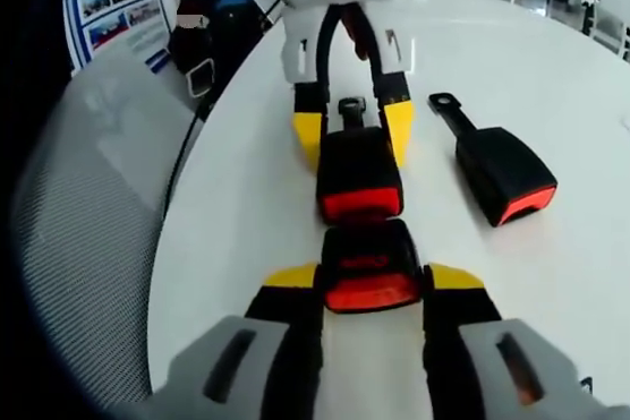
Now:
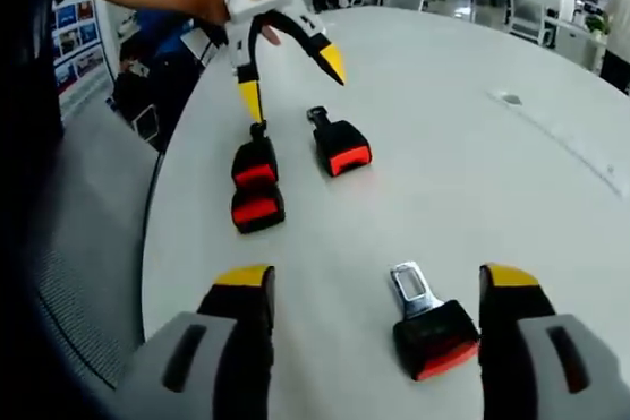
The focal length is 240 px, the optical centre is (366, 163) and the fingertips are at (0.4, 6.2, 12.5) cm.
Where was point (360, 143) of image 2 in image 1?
[549, 181]
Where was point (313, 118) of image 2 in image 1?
[442, 110]
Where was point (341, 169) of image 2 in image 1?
[511, 215]
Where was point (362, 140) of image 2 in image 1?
[549, 177]
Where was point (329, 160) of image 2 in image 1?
[506, 203]
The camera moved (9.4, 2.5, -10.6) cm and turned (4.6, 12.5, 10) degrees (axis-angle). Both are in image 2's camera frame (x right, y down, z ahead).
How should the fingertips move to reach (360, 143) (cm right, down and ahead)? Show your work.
Same point in image 1: (549, 181)
Lens distortion: too large to triangulate
Depth by eye ≈ 24.8 cm
Right of the camera = (x - centre x) * depth / focal length = (360 - 366) * 24.8 / 240 = -0.6 cm
Down from the camera = (y - centre y) * depth / focal length = (143 - 163) * 24.8 / 240 = -2.1 cm
From the fingertips = (right, down, depth) - fingertips = (-0.6, -2.1, 24.8) - (0.4, 6.2, 12.5) = (-1.0, -8.3, 12.3) cm
Between the fingers? no
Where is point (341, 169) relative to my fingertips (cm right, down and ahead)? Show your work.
Same point in image 1: (511, 215)
Lens distortion: too large to triangulate
Depth by eye ≈ 25.0 cm
Right of the camera = (x - centre x) * depth / focal length = (341 - 366) * 25.0 / 240 = -2.6 cm
Down from the camera = (y - centre y) * depth / focal length = (169 - 163) * 25.0 / 240 = 0.6 cm
From the fingertips = (right, down, depth) - fingertips = (-2.6, 0.6, 25.0) - (0.4, 6.2, 12.5) = (-3.0, -5.6, 12.5) cm
Between the fingers? no
